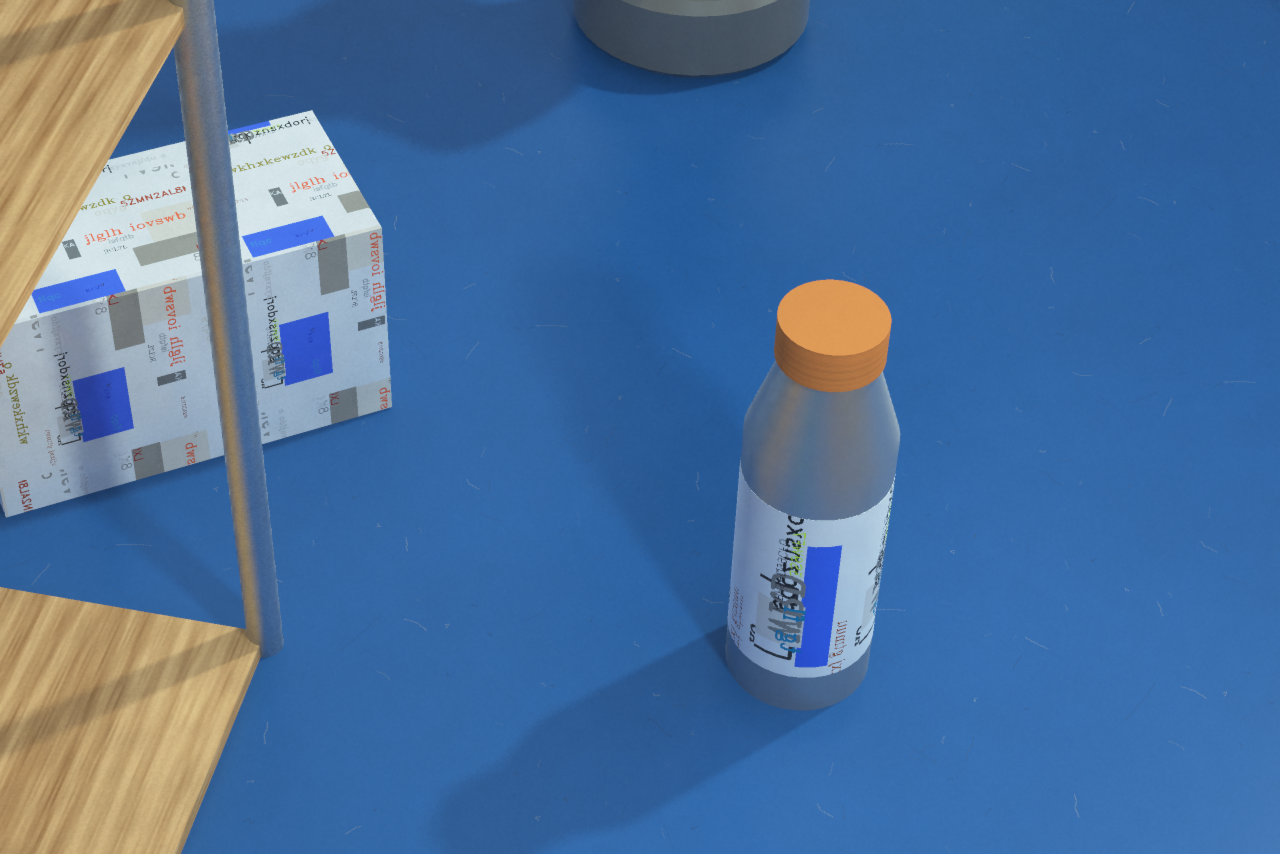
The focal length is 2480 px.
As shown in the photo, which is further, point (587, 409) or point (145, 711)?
point (587, 409)

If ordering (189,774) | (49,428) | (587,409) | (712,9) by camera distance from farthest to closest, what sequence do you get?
(712,9) > (587,409) > (49,428) > (189,774)

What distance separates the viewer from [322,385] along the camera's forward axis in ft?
2.606

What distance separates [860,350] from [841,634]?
10.4 centimetres

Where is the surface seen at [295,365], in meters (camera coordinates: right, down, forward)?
(-0.109, -0.019, 0.784)

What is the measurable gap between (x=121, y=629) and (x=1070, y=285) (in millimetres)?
351

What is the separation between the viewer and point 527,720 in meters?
0.722

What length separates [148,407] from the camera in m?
0.769

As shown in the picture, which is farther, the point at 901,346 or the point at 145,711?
the point at 901,346

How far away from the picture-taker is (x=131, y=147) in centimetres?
91.0

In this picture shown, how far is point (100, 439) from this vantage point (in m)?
0.769

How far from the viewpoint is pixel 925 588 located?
2.507ft

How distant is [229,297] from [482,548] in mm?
161

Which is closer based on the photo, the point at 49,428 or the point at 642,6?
the point at 49,428

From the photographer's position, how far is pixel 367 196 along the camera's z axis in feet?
2.932

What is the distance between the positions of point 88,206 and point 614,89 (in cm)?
24.9

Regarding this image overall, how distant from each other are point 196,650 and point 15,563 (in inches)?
2.83

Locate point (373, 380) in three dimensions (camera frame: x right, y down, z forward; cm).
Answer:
(-8.6, -1.5, 80.3)

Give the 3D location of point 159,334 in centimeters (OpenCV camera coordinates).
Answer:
(-14.6, -2.8, 75.1)

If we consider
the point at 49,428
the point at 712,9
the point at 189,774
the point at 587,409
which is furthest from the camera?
the point at 712,9

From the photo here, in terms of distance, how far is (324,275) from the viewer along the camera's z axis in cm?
76.4

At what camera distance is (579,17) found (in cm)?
96.3

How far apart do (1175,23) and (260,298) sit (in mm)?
418
